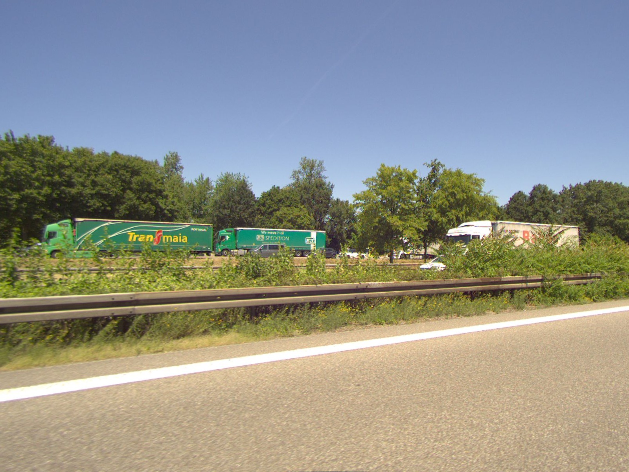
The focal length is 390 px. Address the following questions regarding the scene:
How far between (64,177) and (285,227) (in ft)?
95.1

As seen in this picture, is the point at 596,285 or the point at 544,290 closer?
the point at 544,290

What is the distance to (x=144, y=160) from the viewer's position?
5932cm

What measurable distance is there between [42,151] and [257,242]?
28.3 meters

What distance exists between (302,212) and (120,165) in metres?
27.1

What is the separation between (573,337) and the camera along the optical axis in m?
5.96

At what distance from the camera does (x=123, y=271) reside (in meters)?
6.83

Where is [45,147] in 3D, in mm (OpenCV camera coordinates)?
(-32773, -10436, 49320)

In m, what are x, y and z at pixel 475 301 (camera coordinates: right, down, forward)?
(3.58, 1.41, 8.39)

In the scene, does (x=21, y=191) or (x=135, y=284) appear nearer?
(x=135, y=284)

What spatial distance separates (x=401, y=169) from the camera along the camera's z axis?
1507 inches

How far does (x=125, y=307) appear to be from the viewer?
5.58 meters

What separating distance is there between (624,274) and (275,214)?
57172 mm

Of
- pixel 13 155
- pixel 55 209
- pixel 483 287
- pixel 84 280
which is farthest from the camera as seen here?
pixel 55 209

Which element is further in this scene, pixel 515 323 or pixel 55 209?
pixel 55 209

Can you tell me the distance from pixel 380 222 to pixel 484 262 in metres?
30.6

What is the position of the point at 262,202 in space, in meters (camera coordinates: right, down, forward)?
(-10.53, -6.58, 80.30)

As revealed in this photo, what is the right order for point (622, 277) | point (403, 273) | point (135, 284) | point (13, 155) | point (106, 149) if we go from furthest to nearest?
point (106, 149), point (13, 155), point (622, 277), point (403, 273), point (135, 284)

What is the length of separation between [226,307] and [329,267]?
240 centimetres

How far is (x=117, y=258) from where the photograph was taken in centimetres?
680

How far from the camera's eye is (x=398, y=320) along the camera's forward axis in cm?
709

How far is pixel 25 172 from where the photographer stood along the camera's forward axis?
47.7 metres

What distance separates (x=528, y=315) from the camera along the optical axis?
770 cm
